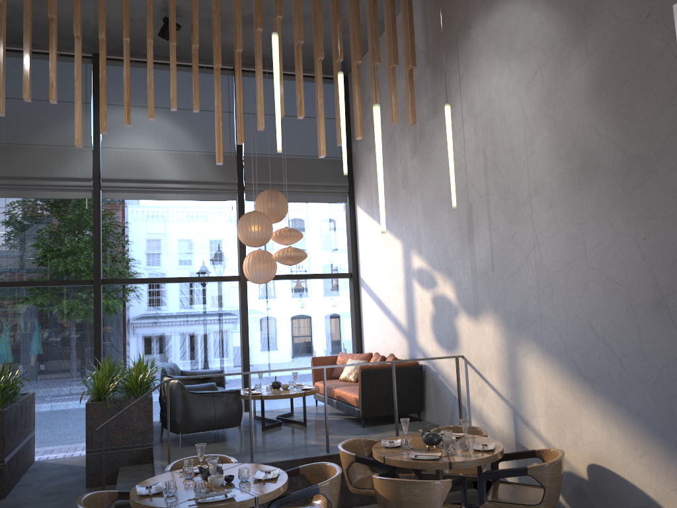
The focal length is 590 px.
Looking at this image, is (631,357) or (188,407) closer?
(631,357)

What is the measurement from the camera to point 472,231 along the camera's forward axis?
624 cm

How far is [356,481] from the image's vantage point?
17.0 ft

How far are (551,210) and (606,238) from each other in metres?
0.67

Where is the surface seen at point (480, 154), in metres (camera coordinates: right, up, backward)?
(1.47, 1.03, -6.07)

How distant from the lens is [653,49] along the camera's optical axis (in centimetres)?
401

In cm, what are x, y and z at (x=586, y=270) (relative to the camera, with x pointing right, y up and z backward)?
(197, -13, -464)

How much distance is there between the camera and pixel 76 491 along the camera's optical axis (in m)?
6.23

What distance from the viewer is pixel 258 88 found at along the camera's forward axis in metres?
6.44

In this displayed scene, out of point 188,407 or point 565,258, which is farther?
point 188,407

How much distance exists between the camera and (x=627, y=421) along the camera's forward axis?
427 centimetres

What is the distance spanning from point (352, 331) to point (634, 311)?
5748mm

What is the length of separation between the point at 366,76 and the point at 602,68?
5060 millimetres

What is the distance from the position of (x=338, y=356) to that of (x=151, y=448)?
3302 millimetres

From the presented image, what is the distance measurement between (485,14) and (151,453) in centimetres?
591

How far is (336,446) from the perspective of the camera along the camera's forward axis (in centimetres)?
611

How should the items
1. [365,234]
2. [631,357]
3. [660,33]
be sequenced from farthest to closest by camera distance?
1. [365,234]
2. [631,357]
3. [660,33]

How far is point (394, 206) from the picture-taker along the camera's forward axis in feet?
26.7

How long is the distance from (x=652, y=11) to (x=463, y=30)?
8.46 feet

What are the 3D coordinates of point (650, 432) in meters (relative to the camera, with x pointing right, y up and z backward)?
(2.17, -1.24, -4.07)

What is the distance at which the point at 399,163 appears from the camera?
7.96m

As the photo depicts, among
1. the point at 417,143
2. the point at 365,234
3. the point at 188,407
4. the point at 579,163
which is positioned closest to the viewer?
the point at 579,163

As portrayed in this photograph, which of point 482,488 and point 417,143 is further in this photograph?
point 417,143
